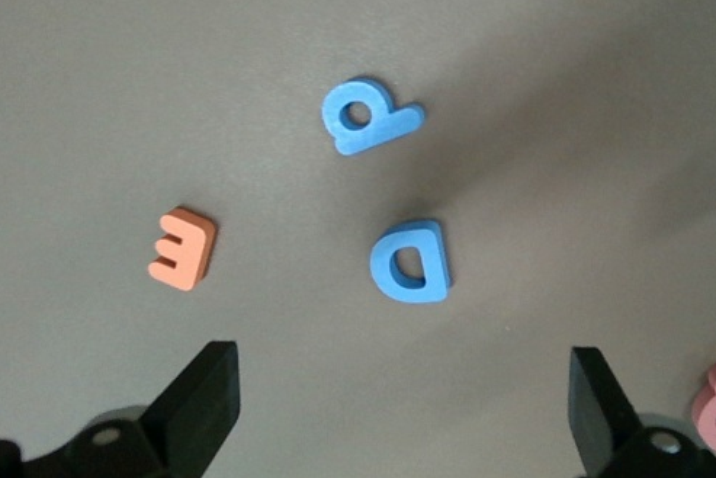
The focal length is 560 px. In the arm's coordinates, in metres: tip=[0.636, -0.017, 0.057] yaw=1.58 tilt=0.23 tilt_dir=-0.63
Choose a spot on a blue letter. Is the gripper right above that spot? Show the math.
Blue letter: pixel (421, 234)
Going straight down, the gripper lands at: (433, 283)
Offset right in the image ≈ -0.004 m
Offset up in the image ≈ 0.020 m
Image right, in the arm's axes = (cos(yaw), sin(yaw)) = (cos(1.58), sin(1.58)) = (-0.009, 1.000)
Image up, in the arm's axes = (-sin(yaw), cos(yaw)) = (-1.000, -0.009)
Move = offset right × image right + offset up × image up = -0.004 × (-0.009, 1.000) + 0.020 × (-1.000, -0.009) = (-0.020, -0.004) m
Goal = tip + move = (0.636, -0.017) + (-0.020, -0.004) = (0.616, -0.021) m
Length of the move = √((-0.020)² + (-0.004)²) = 0.02040 m
Lined up (within 0.02 m)? 0.02040 ≥ 0.02, so no
